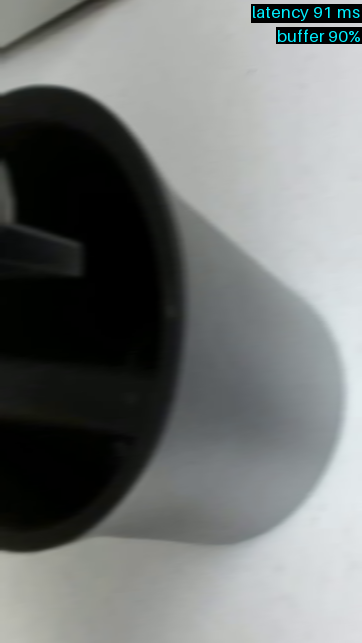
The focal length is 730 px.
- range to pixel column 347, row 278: 15.2 inches
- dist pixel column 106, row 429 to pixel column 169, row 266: 2.4 inches
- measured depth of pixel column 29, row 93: 10.8 inches
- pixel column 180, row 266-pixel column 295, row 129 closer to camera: Pixel column 180, row 266
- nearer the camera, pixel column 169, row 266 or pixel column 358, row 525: Pixel column 169, row 266
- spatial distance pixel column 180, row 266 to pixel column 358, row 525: 7.0 inches
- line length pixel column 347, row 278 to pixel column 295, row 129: 4.1 inches
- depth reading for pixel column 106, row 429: 9.9 inches
